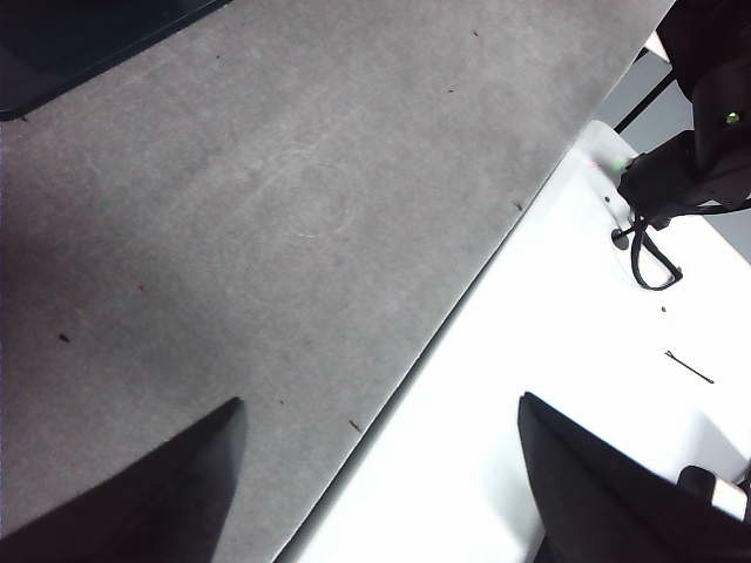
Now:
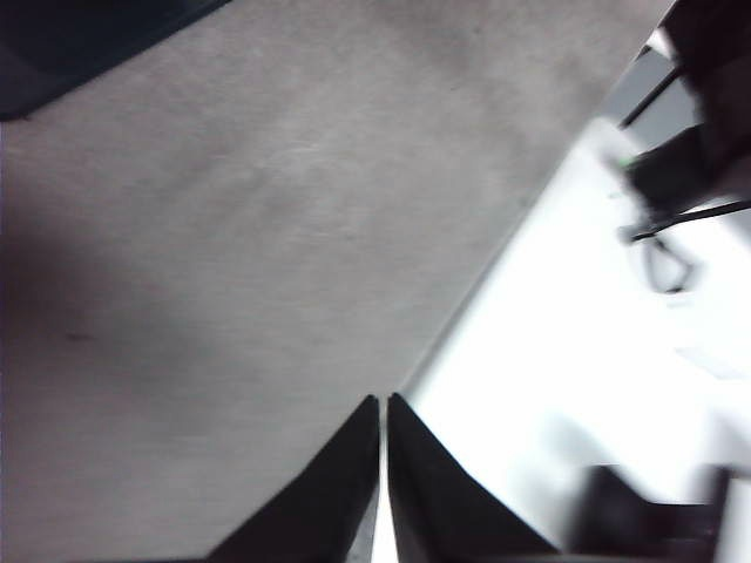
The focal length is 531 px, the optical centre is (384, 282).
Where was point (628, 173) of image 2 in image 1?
[622, 175]
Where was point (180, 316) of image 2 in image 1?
[173, 316]
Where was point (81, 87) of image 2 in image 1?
[76, 84]
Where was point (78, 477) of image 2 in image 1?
[71, 476]
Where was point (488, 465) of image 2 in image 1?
[476, 465]
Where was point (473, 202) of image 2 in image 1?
[467, 204]
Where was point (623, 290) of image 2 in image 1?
[613, 293]
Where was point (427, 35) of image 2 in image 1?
[425, 34]
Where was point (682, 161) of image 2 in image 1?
[675, 166]
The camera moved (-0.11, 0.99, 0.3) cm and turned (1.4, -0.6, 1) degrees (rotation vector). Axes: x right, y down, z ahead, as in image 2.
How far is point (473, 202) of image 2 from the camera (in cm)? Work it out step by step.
In image 1: (467, 204)
Lens distortion: small
With the camera's turn undone = (467, 204) rotated by (-1.4, 0.6, -1) degrees = (471, 216)
Disparity in y = 216 - 202 = 14 px
Pixels from centre = 216 - 282 = -66 px
Depth = (focal length × move down - pixels from centre × move ahead) / disparity = (531 × 0.99 - (-66) × 0.3) / 14 = (525.69 - (-19.8)) / 14 = 545.49 / 14 = 39.0 cm
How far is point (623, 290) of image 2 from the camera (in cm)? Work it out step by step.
In image 1: (613, 293)
Lens distortion: small
With the camera's turn undone = (613, 293) rotated by (-1.4, 0.6, -1) degrees = (620, 302)
Disparity in y = 302 - 290 = 12 px
Pixels from centre = 302 - 282 = 20 px
Depth = (focal length × move down - pixels from centre × move ahead) / disparity = (531 × 0.99 - 20 × 0.3) / 12 = (525.69 - 6) / 12 = 519.69 / 12 = 43.3 cm
